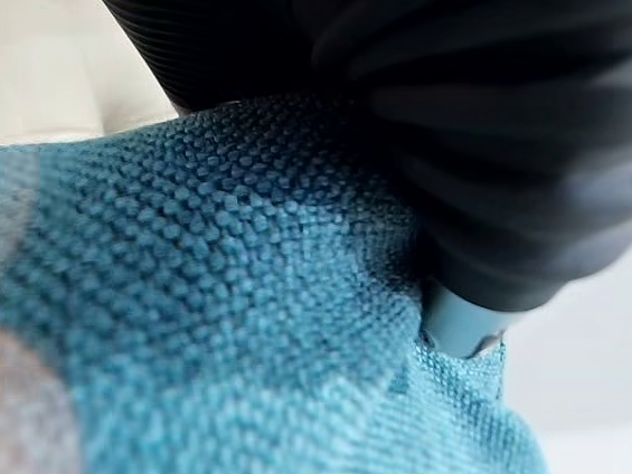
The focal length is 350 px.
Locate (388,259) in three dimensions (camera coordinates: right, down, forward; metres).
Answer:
(0.015, 0.005, 0.073)

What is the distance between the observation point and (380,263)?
7.2 cm

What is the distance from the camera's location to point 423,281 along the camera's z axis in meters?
0.077

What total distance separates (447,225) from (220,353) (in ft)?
0.152

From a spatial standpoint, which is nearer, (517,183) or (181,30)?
(517,183)

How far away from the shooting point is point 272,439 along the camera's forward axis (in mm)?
53

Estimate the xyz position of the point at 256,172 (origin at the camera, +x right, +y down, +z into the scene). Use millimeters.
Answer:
(-10, -11, 64)

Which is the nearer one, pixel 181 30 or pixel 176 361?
pixel 176 361

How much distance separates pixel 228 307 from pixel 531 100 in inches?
2.07

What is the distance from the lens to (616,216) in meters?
0.052

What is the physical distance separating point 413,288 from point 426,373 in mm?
27

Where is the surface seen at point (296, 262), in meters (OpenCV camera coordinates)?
(-0.003, 0.005, 0.063)

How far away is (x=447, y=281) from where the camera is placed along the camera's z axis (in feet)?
0.240

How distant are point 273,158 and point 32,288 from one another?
1.64 inches

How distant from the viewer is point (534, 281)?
63mm

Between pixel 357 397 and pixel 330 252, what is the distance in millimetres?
27

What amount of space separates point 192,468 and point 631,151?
7.5 cm

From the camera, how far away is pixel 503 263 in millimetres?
62

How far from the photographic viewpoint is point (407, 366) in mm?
81

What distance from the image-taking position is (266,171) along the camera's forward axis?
0.064 m
